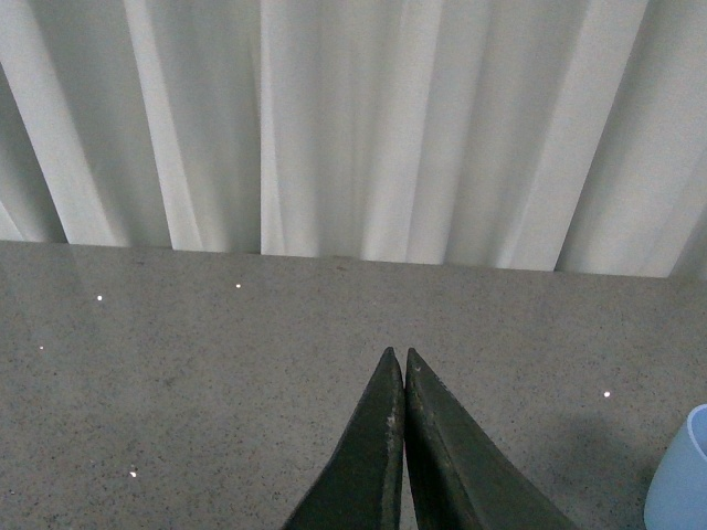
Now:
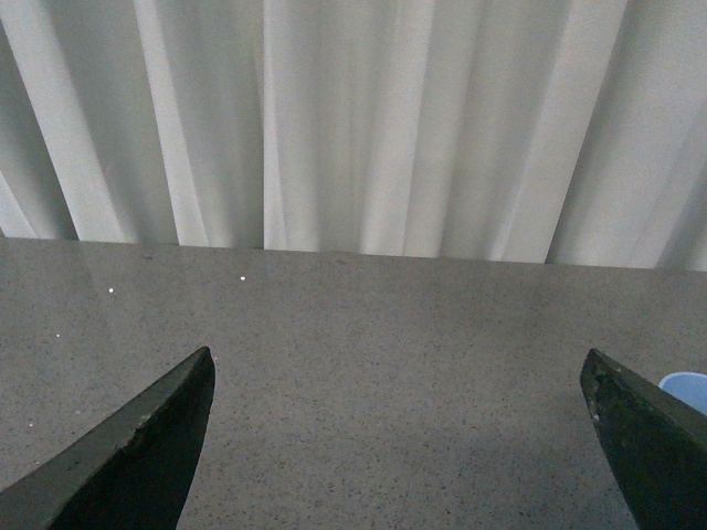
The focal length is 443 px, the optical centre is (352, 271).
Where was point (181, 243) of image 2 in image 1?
[175, 247]
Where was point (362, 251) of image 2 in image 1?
[364, 256]
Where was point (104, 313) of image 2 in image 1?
[91, 322]
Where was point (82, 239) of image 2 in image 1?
[71, 242]
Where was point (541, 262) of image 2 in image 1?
[551, 269]
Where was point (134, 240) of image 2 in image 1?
[125, 243]
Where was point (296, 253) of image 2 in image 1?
[294, 258]
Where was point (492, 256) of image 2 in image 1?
[499, 263]
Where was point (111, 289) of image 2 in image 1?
[99, 297]
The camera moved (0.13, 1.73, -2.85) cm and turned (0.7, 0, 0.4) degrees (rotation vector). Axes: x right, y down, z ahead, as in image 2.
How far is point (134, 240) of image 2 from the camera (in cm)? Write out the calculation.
Match in image 1: (125, 243)
Lens distortion: small
Corrected for the turn = (125, 243) rotated by (-0.7, 0, -0.4) degrees = (125, 250)
Parallax in y = 250 - 240 = 10 px
Pixels from centre = 250 - 271 = -21 px
Depth = (focal length * move down - pixels from centre * move ahead) / parallax = (443 * 1.73 - (-21) * (-2.85)) / 10 = (766.39 - 59.85) / 10 = 706.54 / 10 = 70.7 cm
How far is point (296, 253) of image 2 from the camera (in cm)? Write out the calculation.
Match in image 1: (294, 258)
Lens distortion: small
Corrected for the turn = (294, 258) rotated by (-0.7, 0, -0.4) degrees = (294, 264)
Parallax in y = 264 - 253 = 11 px
Pixels from centre = 264 - 271 = -7 px
Depth = (focal length * move down - pixels from centre * move ahead) / parallax = (443 * 1.73 - (-7) * (-2.85)) / 11 = (766.39 - 19.95) / 11 = 746.44 / 11 = 67.9 cm
